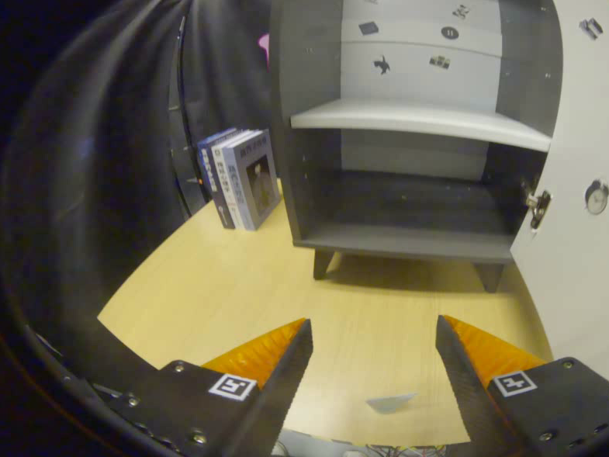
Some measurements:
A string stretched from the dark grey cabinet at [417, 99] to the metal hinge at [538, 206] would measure 35.4 cm.
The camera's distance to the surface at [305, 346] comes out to 13.3 cm.
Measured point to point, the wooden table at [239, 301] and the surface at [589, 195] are 53.0 cm apart.
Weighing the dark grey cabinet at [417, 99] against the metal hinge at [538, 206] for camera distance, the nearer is the metal hinge.
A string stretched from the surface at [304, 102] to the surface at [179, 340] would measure 47.6 cm.
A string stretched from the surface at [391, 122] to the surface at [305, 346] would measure 25.8 cm.
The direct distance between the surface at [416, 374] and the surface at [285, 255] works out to 35.2 cm.
